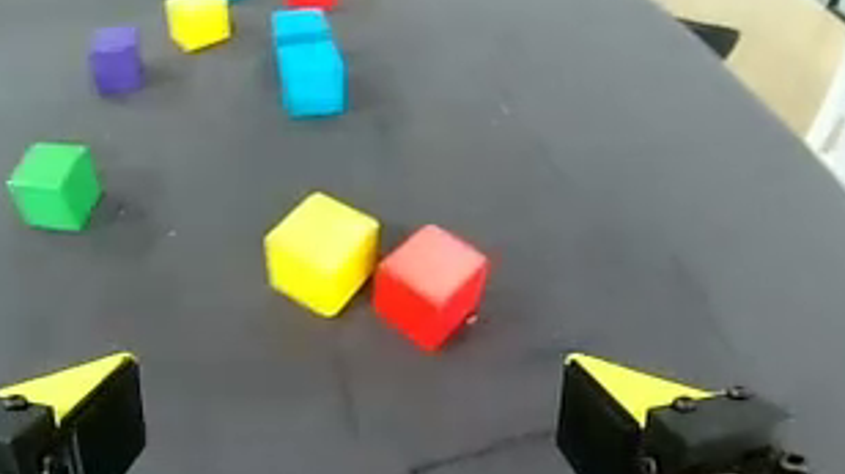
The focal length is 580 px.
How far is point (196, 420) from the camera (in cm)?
18.5
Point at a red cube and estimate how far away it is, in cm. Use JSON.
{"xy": [429, 278], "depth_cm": 20.1}
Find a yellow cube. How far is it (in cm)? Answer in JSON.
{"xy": [319, 250], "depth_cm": 21.0}
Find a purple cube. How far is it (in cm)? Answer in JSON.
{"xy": [119, 72], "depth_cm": 32.7}
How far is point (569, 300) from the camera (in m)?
0.23
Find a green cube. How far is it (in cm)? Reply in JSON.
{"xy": [53, 187], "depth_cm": 22.9}
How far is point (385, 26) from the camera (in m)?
0.41
